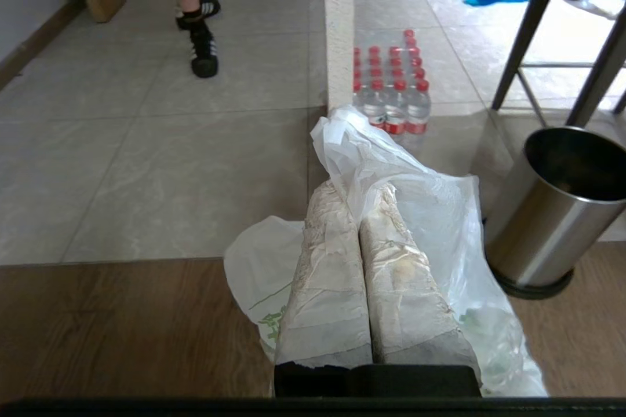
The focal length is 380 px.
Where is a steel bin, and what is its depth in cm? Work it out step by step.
Position in the image: (563, 209)
Edges: (508, 174), (593, 242)
Size in pixels = √((593 - 508)² + (242 - 174)²) = 109 px
Actual size ≈ 19.2 cm
Depth = focal length · actual size / size in pixels = 380 · 19.2 / 109 = 66.9 cm
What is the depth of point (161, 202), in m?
1.039
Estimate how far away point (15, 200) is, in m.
1.057
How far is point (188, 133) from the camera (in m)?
1.243
